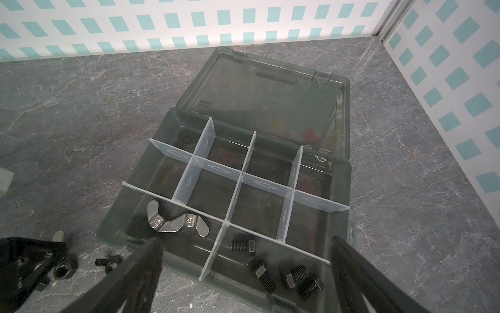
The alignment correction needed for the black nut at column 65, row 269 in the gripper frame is 25 cm left and 15 cm down.
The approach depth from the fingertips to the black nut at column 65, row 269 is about 8 cm.
